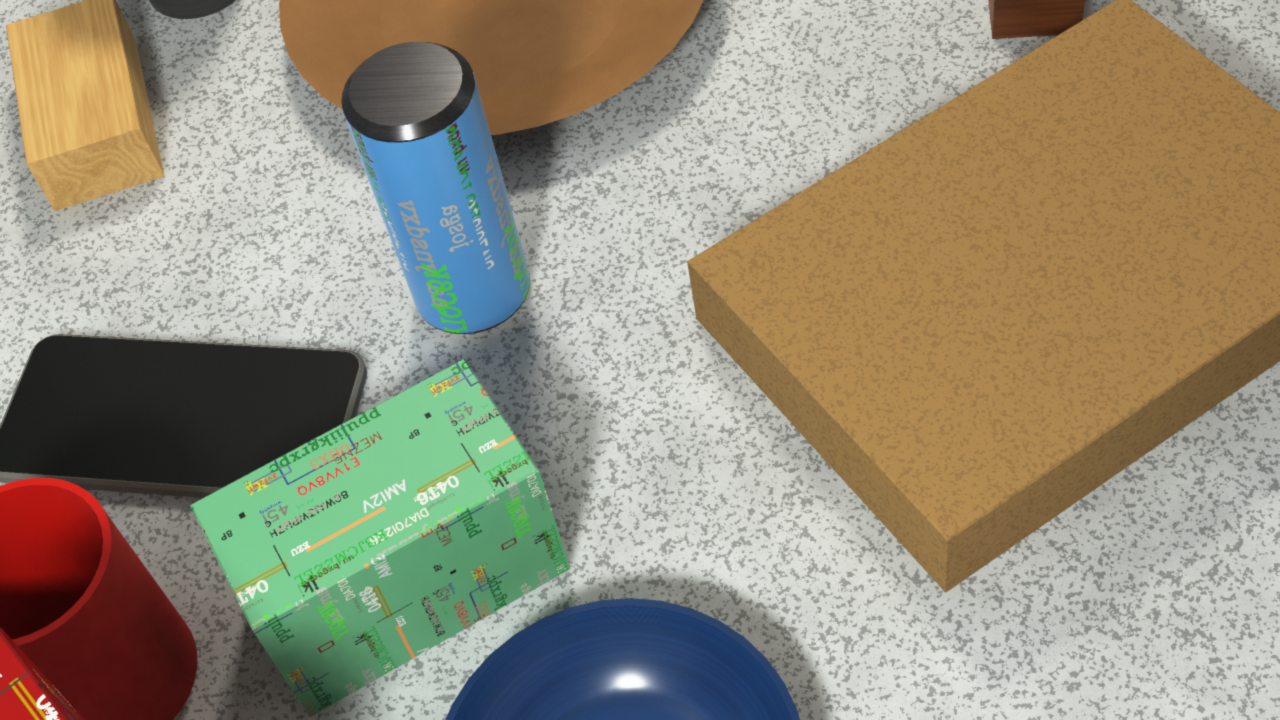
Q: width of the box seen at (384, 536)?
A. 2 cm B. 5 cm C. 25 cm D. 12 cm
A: D
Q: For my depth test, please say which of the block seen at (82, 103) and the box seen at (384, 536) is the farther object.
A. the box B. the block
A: B
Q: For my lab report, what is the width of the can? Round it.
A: 5 cm.
